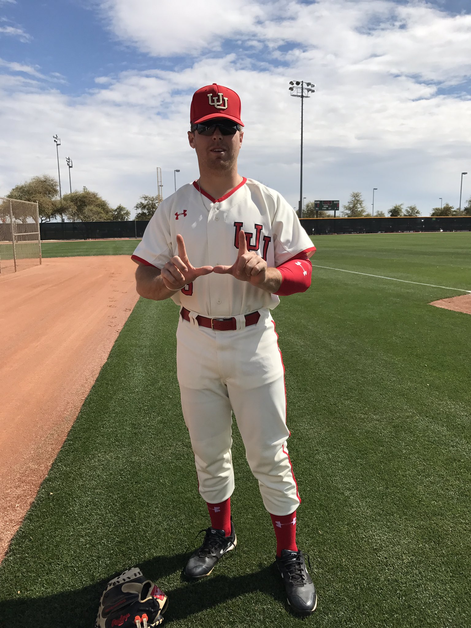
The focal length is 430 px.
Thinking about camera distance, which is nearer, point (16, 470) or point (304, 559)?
point (304, 559)

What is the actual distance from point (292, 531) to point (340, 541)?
0.35m

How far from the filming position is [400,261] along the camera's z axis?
14.9m

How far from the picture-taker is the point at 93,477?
2.87 meters

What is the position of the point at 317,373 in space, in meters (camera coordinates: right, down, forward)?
(0.88, 0.65, 4.61)

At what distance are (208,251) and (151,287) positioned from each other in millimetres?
318

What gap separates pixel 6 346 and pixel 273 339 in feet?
16.9

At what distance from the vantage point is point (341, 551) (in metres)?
2.20

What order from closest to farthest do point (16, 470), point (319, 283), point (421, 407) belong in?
point (16, 470) → point (421, 407) → point (319, 283)

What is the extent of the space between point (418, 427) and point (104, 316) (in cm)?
588

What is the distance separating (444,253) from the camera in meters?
17.9

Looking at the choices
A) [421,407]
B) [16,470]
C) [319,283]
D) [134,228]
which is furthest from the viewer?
[134,228]

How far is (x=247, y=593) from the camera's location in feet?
6.56

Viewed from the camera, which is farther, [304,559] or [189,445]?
[189,445]

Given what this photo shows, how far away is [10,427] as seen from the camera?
3.73 metres

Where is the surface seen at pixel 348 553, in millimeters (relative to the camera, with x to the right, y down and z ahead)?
(583, 1233, 2193)

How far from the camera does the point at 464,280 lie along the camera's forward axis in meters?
10.4

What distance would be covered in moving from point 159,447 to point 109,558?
1.05 meters

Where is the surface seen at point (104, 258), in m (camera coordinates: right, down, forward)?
(-5.77, -2.45, 18.75)

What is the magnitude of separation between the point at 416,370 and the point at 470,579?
2.82 m

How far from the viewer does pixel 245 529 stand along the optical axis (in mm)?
2387

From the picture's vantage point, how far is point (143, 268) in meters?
2.08

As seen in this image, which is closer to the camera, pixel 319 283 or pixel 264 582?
pixel 264 582
